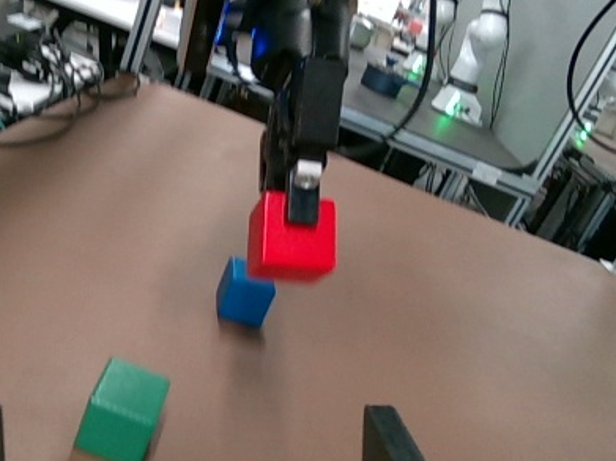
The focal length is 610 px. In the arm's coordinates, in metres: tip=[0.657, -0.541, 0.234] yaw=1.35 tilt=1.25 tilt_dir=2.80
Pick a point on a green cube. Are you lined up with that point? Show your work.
Green cube: pixel (118, 424)
Where the gripper would land if lowered vertically: below the picture
Offset right in the picture ~ 0.005 m
Offset up in the picture ~ 0.185 m
Picture right, in the arm's axes = (cos(yaw), sin(yaw)) = (cos(1.35), sin(1.35)) = (0.219, 0.976)
Picture up, in the arm's axes = (-sin(yaw), cos(yaw)) = (-0.976, 0.219)
Move = offset right * picture right + offset up * picture up = 0.005 * (0.219, 0.976) + 0.185 * (-0.976, 0.219) = (-0.179, 0.045) m
New position = tip + move = (0.657, -0.541) + (-0.179, 0.045) = (0.478, -0.496) m
Distance to move = sqrt((-0.179)**2 + 0.045**2) = 0.185 m
Lined up (within 0.02 m)? 0.185 >= 0.02, so no
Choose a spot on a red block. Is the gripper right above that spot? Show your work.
Red block: pixel (284, 250)
Where the gripper would land if lowered vertically: below the picture
Offset right in the picture ~ 0.089 m
Offset up in the picture ~ 0.277 m
Picture right, in the arm's axes = (cos(yaw), sin(yaw)) = (cos(1.35), sin(1.35)) = (0.219, 0.976)
Picture up, in the arm's axes = (-sin(yaw), cos(yaw)) = (-0.976, 0.219)
Move = offset right * picture right + offset up * picture up = 0.089 * (0.219, 0.976) + 0.277 * (-0.976, 0.219) = (-0.251, 0.148) m
New position = tip + move = (0.657, -0.541) + (-0.251, 0.148) = (0.406, -0.393) m
Distance to move = sqrt((-0.251)**2 + 0.148**2) = 0.291 m
Lined up (within 0.02 m)? 0.291 >= 0.02, so no
